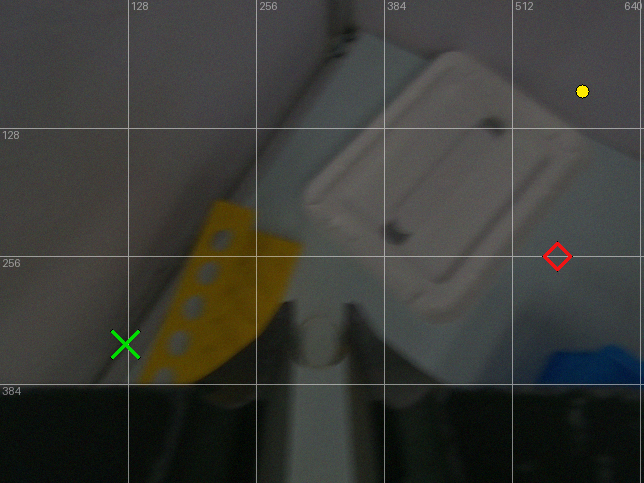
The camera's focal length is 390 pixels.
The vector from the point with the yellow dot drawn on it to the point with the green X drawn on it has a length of 23.7 inches.
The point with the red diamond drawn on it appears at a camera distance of 17.2 inches.
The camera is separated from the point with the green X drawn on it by 18.2 inches.
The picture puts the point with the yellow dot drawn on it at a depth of 17.2 inches.
